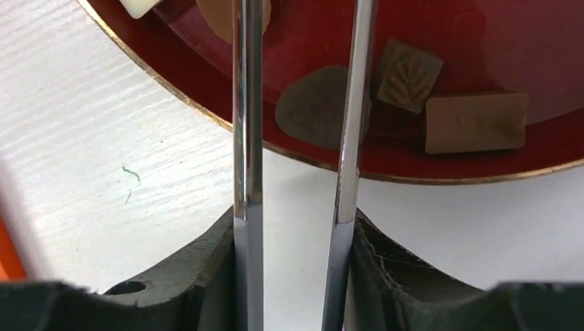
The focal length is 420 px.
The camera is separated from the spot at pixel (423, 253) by 19.2 cm.
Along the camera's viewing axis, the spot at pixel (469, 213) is 18.3 cm out.
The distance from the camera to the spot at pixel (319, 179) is 18.2 cm.
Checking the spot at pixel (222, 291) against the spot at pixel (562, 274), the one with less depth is the spot at pixel (222, 291).
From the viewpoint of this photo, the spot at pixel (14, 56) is 17.3 cm away.
